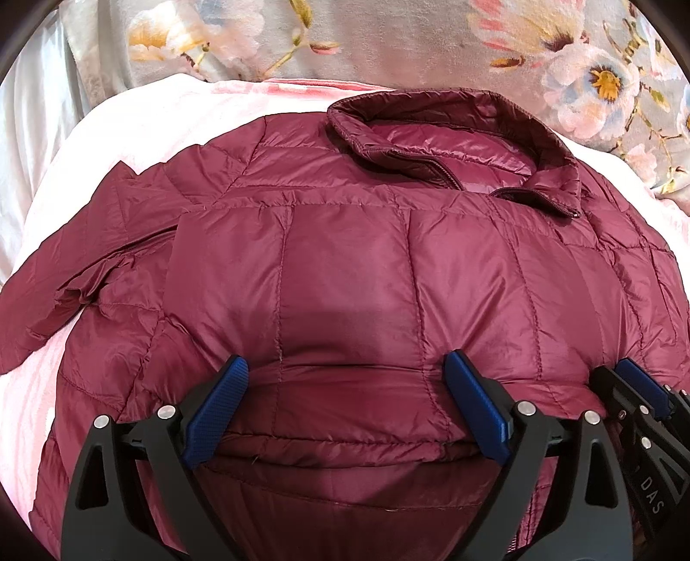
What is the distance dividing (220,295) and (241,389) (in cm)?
4.5

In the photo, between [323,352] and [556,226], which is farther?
[556,226]

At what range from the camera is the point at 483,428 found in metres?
0.068

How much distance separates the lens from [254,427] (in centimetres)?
8.8

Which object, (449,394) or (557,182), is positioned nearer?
(449,394)

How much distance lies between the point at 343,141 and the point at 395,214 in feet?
0.381

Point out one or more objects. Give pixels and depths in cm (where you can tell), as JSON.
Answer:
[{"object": "maroon quilted puffer jacket", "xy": [345, 258], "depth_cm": 12.1}, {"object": "pink blanket", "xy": [128, 120]}]

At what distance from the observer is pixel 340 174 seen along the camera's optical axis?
18.3cm

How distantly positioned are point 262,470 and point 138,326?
0.096 meters

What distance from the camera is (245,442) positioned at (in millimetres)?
84

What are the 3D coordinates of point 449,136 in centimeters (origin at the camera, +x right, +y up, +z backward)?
(10.3, 14.1, -21.8)

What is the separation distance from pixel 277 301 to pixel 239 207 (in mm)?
63

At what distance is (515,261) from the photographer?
0.406 feet

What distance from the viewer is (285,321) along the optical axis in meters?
0.110

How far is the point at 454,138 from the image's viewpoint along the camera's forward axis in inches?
8.51

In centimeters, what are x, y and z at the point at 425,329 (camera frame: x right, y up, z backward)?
(3.4, -2.1, -10.8)

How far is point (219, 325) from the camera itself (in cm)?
10.9

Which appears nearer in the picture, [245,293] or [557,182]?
[245,293]
